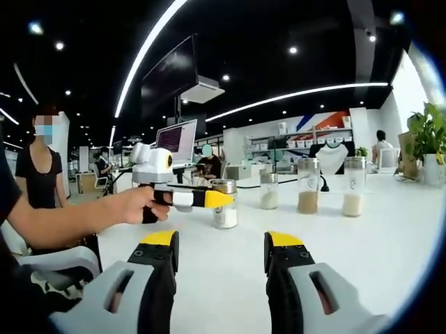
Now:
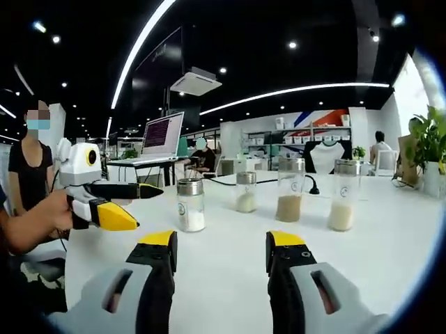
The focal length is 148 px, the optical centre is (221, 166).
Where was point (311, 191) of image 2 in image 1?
[322, 189]
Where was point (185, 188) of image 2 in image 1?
[220, 187]
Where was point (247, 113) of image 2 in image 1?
[250, 119]
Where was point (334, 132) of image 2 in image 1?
[336, 134]
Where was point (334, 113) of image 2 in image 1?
[335, 115]
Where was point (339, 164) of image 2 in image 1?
[348, 160]
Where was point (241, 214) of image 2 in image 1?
[266, 211]
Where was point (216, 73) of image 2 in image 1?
[219, 80]
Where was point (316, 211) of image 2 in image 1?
[330, 203]
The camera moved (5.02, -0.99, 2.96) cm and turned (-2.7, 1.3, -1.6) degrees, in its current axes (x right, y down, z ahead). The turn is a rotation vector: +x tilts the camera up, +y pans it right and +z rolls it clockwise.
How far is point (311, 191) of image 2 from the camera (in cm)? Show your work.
Same point in image 1: (322, 189)
Lens distortion: too large to triangulate
Depth ≈ 40.7 cm
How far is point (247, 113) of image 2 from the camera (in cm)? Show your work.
Same point in image 1: (250, 119)
Lens distortion: small
Corrected for the turn = (250, 119) rotated by (2.7, -1.3, 1.6) degrees = (248, 112)
Disparity in x = 248 - 247 = 1 px, too small to triangulate
Depth ≈ 557.0 cm
